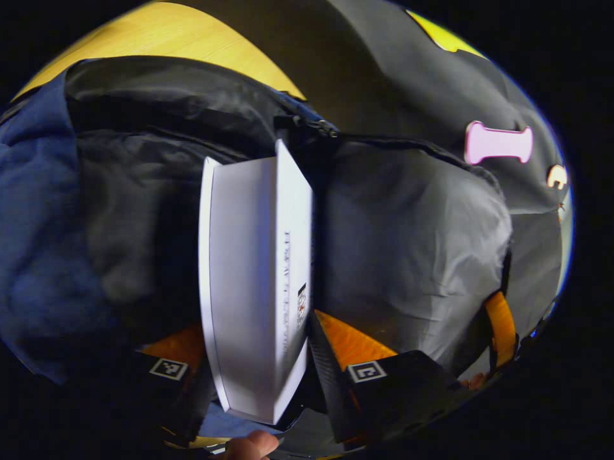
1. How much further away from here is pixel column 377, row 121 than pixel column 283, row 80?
roughly 11.1cm
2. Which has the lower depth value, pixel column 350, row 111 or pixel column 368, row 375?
pixel column 368, row 375
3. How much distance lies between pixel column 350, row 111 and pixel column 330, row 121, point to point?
roughly 6.5cm
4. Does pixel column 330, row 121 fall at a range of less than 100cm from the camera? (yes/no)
yes
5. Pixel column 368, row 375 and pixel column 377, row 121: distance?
roughly 50.5cm
